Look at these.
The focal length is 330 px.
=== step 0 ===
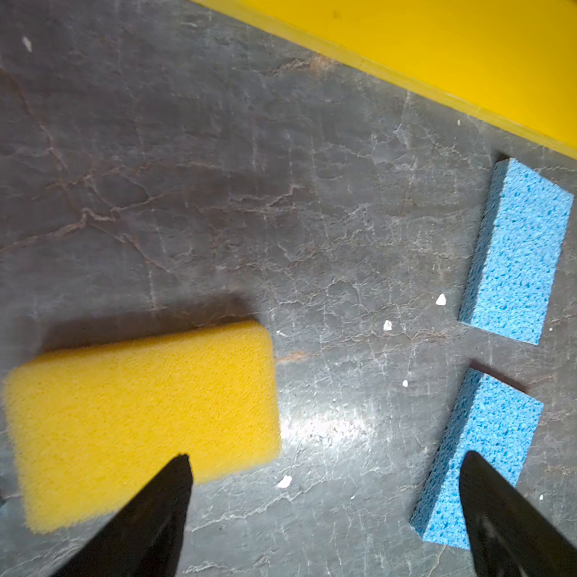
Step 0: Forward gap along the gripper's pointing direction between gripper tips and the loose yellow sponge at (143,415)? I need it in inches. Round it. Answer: Roughly 2 inches.
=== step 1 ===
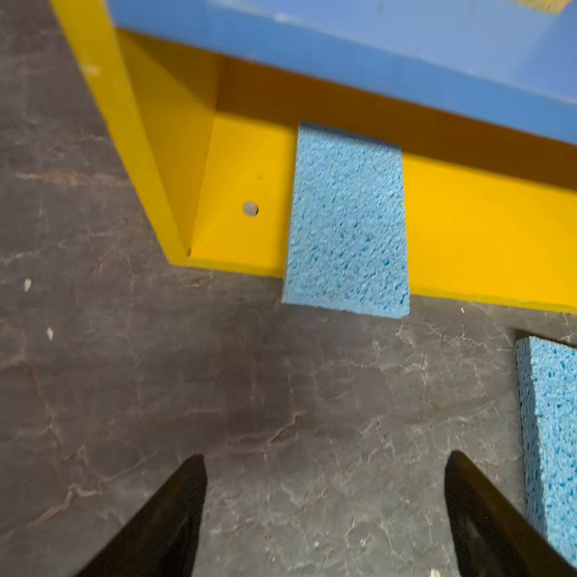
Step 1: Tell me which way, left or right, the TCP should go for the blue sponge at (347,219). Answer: Right.
